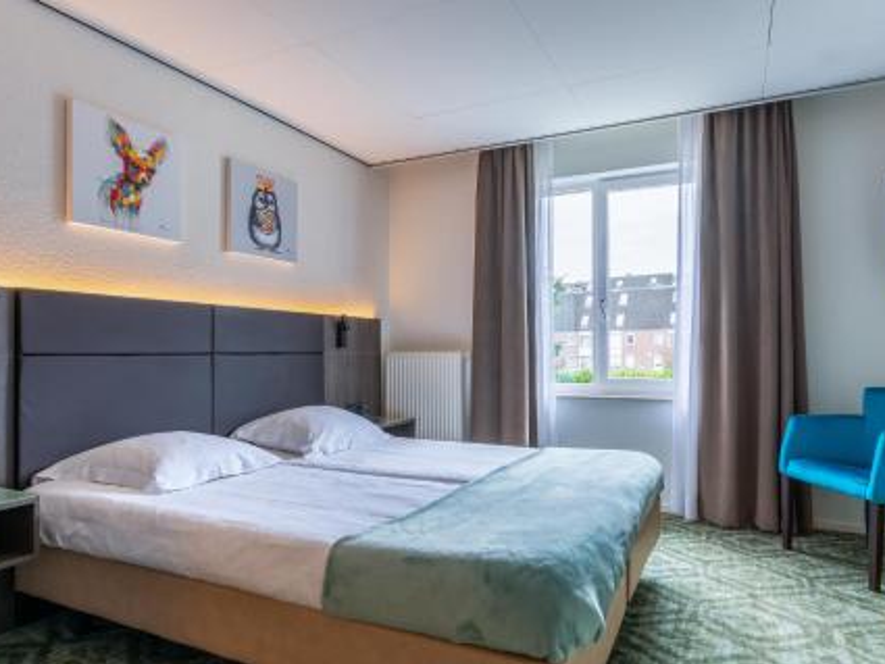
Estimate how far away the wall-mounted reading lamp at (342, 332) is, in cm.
396.5
